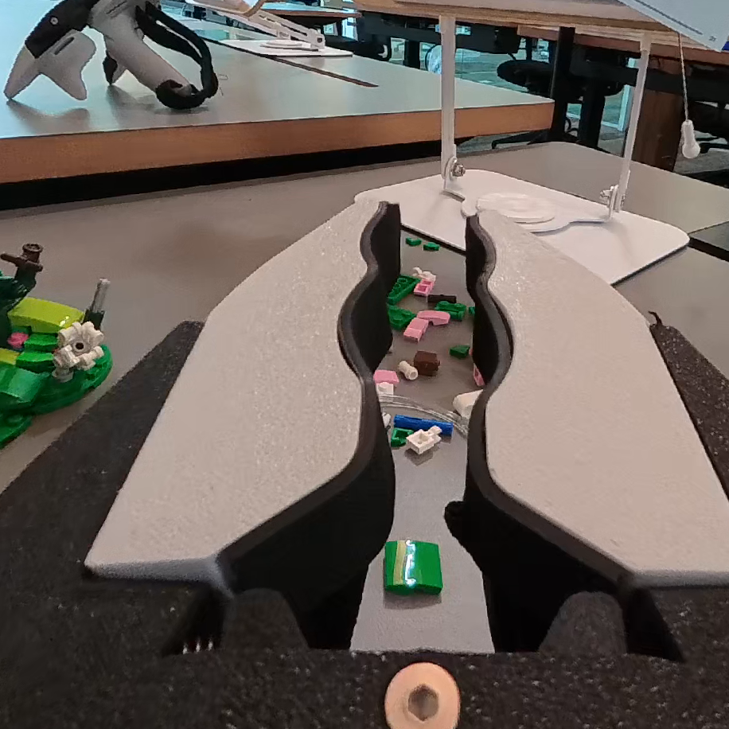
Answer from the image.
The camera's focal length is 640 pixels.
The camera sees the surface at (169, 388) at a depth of 3 inches.
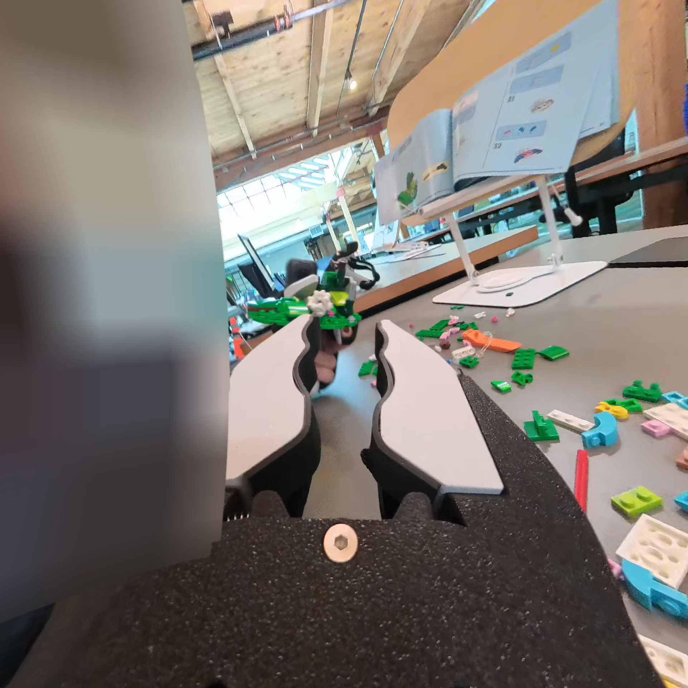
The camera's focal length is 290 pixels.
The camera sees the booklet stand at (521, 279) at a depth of 18 inches.
